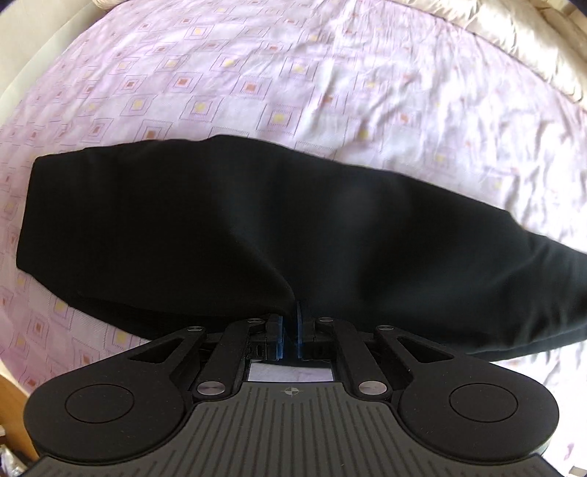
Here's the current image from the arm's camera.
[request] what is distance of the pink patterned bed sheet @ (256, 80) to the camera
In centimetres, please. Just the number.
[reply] 25.5
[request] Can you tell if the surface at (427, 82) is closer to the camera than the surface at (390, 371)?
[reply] No.
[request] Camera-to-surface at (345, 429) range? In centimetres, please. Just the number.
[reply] 4.7
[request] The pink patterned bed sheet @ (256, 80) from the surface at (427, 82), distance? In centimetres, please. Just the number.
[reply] 21.2
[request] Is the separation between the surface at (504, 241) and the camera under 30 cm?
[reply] Yes.
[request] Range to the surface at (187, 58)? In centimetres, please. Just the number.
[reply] 26.8
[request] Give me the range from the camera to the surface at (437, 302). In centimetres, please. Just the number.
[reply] 16.6
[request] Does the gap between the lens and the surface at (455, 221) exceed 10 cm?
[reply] Yes.
